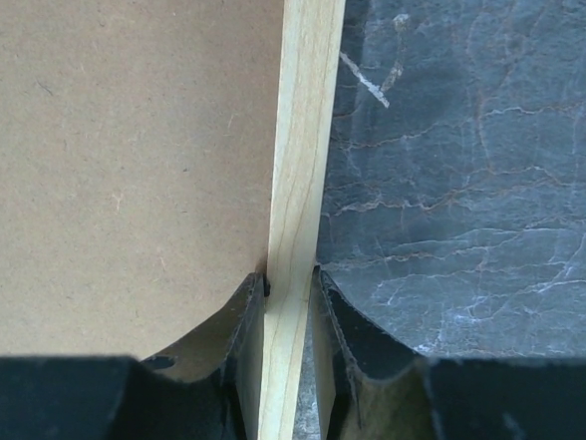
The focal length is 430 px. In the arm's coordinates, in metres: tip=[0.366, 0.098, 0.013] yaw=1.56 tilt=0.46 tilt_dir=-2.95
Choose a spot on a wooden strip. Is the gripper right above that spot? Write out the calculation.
Wooden strip: pixel (284, 353)
Where the gripper would land: (288, 279)
Offset right in the picture ≈ -0.002 m
Offset up in the picture ≈ -0.033 m
Picture right, in the arm's axes = (cos(yaw), sin(yaw)) = (cos(1.56), sin(1.56)) = (0.011, 1.000)
Picture up, in the arm's axes = (-sin(yaw), cos(yaw)) = (-1.000, 0.011)
Move = offset right × picture right + offset up × picture up = -0.002 × (0.011, 1.000) + (-0.033) × (-1.000, 0.011) = (0.033, -0.002) m
Target = tip + move = (0.366, 0.098) + (0.033, -0.002) = (0.399, 0.096) m
Distance to move = √(0.033² + (-0.002)²) = 0.033 m
Lined up (within 0.02 m)? 0.033 ≥ 0.02, so no
